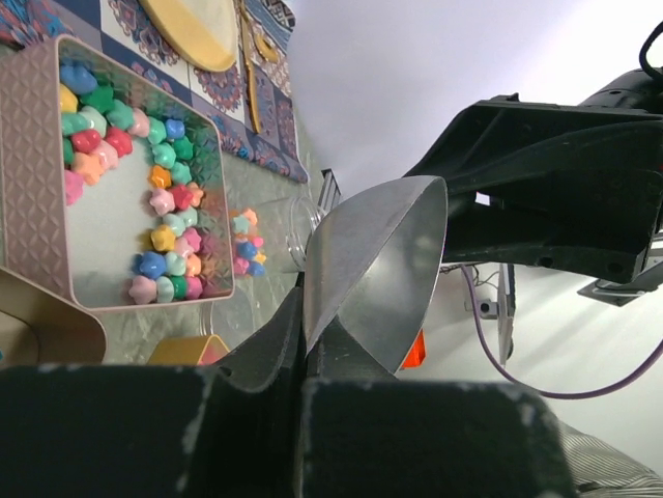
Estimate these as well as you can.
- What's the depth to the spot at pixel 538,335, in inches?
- 52.1 inches
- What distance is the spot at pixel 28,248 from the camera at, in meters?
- 0.231 meters
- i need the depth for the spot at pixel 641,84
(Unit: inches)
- 9.6 inches
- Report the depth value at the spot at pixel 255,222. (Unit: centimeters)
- 46.1 centimeters
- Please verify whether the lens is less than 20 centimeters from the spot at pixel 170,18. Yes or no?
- no
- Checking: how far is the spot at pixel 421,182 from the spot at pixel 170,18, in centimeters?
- 38.5 centimeters
